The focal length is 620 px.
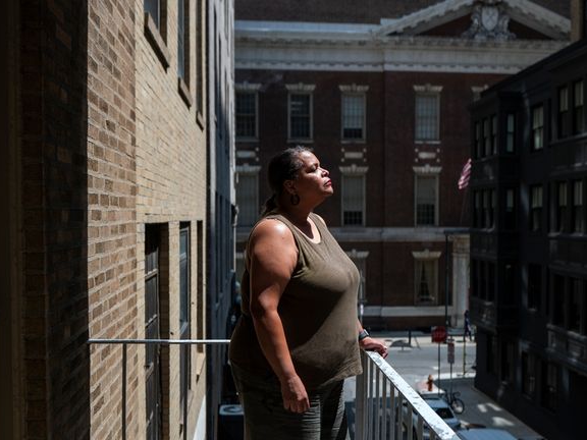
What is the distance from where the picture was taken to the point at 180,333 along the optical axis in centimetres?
784

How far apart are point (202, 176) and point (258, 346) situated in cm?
843

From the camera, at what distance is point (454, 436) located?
7.21 ft

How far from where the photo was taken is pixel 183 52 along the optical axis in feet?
29.5

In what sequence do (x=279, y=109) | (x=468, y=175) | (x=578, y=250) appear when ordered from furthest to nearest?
(x=279, y=109)
(x=468, y=175)
(x=578, y=250)

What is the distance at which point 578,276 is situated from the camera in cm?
1972

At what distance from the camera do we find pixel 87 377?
341cm

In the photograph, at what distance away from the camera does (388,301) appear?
121 feet

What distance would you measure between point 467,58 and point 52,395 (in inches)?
1472

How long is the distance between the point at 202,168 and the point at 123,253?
709 centimetres

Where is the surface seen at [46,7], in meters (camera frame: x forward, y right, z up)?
(2.83, -1.13, 0.97)

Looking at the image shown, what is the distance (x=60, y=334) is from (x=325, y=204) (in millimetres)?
33608

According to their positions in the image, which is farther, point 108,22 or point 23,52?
point 108,22

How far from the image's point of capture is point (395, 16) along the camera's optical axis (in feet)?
134

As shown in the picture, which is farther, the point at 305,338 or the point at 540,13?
the point at 540,13

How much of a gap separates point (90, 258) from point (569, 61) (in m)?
20.3

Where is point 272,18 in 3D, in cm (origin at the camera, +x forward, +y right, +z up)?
(3983, -135, 1302)

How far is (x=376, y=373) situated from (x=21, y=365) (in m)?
1.77

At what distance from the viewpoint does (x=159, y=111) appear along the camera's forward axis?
580 centimetres

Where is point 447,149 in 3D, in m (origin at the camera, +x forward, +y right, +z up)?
(37.19, 9.36, 4.29)

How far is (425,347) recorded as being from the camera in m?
33.6

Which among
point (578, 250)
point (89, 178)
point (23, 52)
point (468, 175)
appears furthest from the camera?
point (468, 175)
